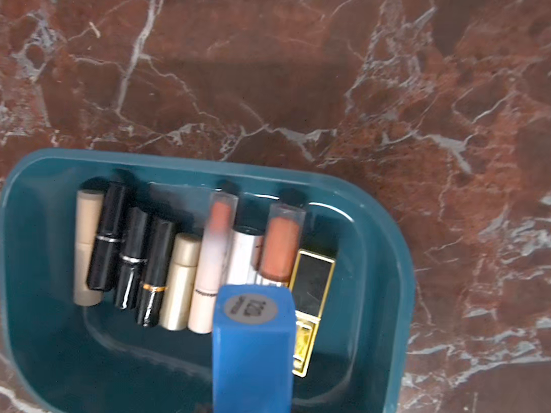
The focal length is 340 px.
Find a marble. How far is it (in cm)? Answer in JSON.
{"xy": [506, 73], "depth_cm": 18.2}
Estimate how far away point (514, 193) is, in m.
0.190
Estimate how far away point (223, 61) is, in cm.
22.6
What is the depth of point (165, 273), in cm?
24.3
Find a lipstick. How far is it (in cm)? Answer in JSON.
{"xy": [132, 251], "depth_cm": 24.4}
